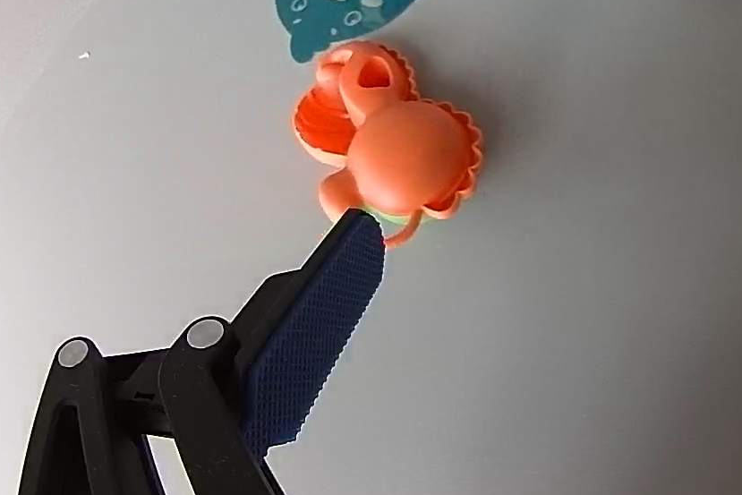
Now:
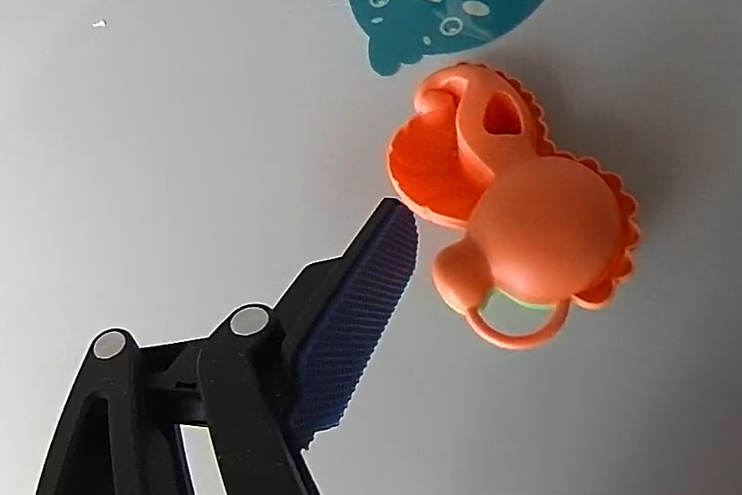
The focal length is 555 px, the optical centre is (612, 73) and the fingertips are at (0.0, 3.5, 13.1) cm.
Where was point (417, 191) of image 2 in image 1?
[318, 143]
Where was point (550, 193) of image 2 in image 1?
[406, 127]
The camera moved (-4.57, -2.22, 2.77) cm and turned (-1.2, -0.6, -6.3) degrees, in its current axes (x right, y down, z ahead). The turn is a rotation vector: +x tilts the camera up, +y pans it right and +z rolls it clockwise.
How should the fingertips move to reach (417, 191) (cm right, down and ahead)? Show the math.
In image 1: (318, 143)
Lens distortion: too large to triangulate
Depth ≈ 13.0 cm
Right of the camera ≈ -4.8 cm
Down from the camera ≈ 2.9 cm
Offset = (right, down, depth) - fingertips = (-4.8, 2.9, 13.0) - (0.0, 3.5, 13.1) = (-4.8, -0.6, -0.1) cm
Between the fingers? maybe
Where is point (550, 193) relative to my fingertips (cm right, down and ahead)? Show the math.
In image 1: (406, 127)
Lens distortion: too large to triangulate
Depth ≈ 12.7 cm
Right of the camera = (x - centre x) * depth / focal length = (550 - 612) * 12.7 / 555 = -1.4 cm
Down from the camera = (y - centre y) * depth / focal length = (193 - 73) * 12.7 / 555 = 2.7 cm
Offset = (right, down, depth) - fingertips = (-1.4, 2.7, 12.7) - (0.0, 3.5, 13.1) = (-1.4, -0.8, -0.4) cm
Between the fingers? yes
